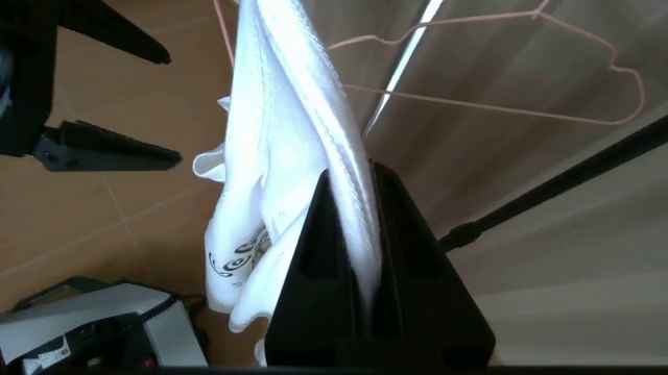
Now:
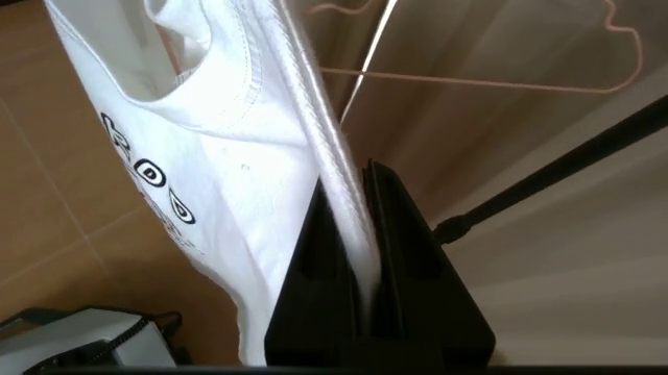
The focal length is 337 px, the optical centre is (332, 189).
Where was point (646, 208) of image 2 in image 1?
[648, 234]
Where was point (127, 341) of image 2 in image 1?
[157, 315]
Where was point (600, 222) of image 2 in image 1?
[605, 244]
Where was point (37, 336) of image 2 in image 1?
[79, 303]
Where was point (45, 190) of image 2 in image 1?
[93, 174]
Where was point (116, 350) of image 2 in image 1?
[146, 323]
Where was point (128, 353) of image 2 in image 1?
[157, 327]
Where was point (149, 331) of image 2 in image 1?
[177, 309]
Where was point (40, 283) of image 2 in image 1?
[81, 257]
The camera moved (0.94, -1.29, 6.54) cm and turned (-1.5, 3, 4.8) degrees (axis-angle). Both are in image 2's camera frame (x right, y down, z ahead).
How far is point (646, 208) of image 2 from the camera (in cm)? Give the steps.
Same point in image 1: (648, 234)
Lens distortion: too large to triangulate
Depth ~ 53.2 cm
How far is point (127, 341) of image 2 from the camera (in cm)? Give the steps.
Same point in image 1: (157, 315)
Lens distortion: small
Without the rotation = (157, 315) rotated by (1.5, -3, -4.8) degrees = (147, 324)
Parallax in x = 147 - 127 = 20 px
Pixels from centre = 147 - 332 = -185 px
Depth = (focal length * move right - pixels from centre * move ahead) / parallax = (337 * 0.94 - (-185) * 6.54) / 20 = (316.78 - (-1209.9)) / 20 = 1526.68 / 20 = 76.3 cm
